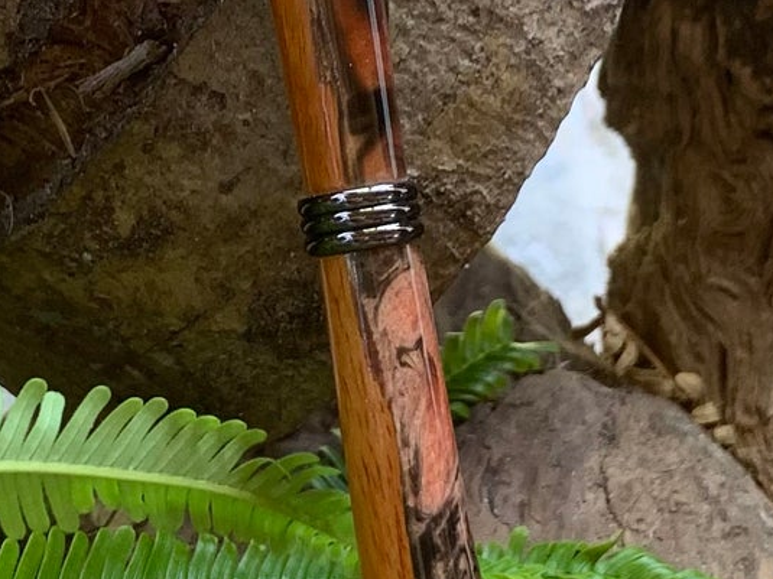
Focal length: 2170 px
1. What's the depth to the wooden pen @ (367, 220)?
7.7 in.
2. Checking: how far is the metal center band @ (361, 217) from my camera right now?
7.7 in.
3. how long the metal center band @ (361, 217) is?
0.4 in.
